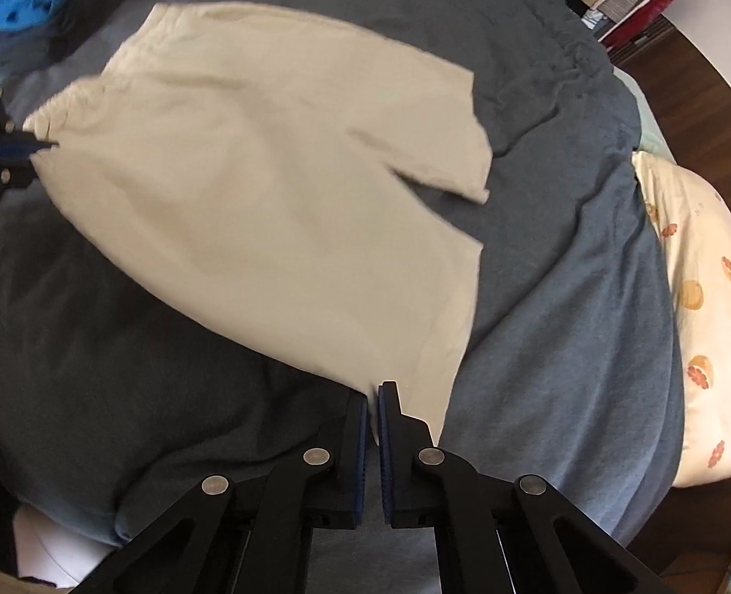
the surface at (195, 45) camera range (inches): 7.8
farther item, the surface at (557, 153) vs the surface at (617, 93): surface at (617, 93)
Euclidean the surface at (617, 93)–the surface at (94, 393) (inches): 36.4
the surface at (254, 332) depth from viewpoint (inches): 6.2
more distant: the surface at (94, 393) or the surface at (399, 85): surface at (399, 85)
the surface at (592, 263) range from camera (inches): 12.6
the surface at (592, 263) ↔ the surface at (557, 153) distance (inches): 6.4
